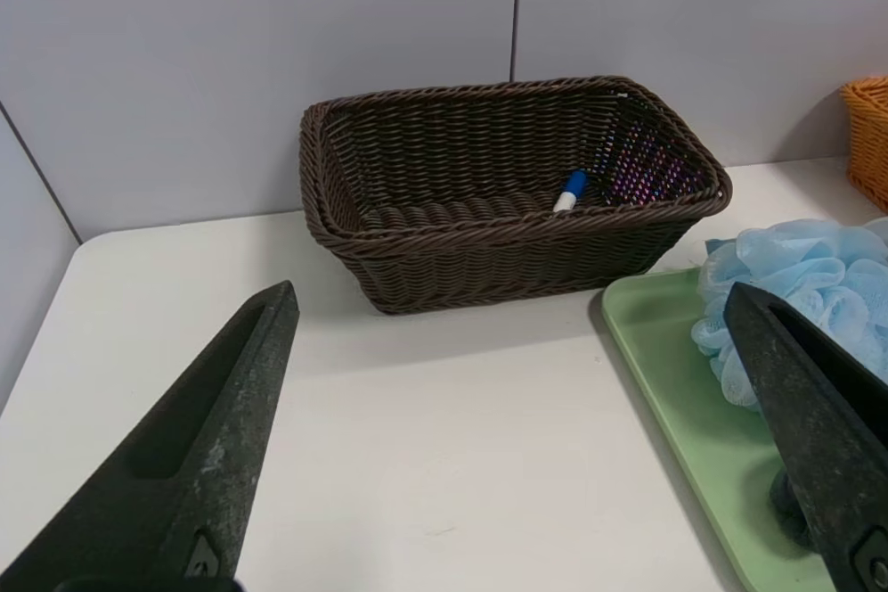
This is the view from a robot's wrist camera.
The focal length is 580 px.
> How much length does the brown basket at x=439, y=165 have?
29.4 centimeters, roughly.
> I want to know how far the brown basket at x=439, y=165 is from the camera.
It's roughly 52.5 centimeters from the lens.
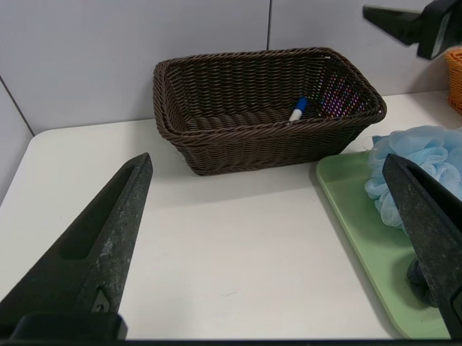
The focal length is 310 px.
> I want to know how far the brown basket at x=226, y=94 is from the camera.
It's roughly 52.3 centimeters from the lens.
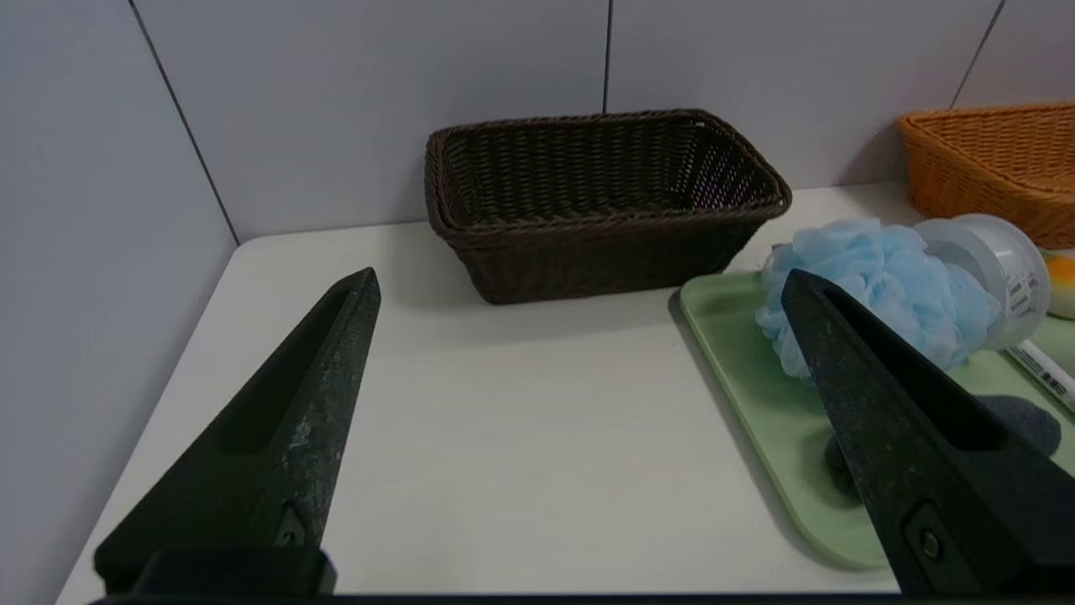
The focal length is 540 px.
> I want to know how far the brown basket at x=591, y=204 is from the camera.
It's roughly 59.9 centimeters from the lens.
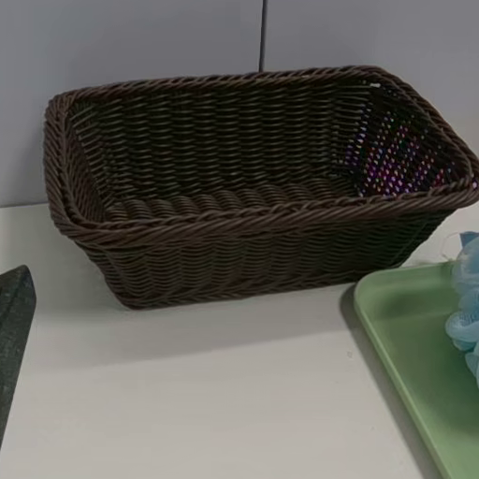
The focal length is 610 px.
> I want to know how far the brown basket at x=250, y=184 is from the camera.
It's roughly 56.2 centimeters from the lens.
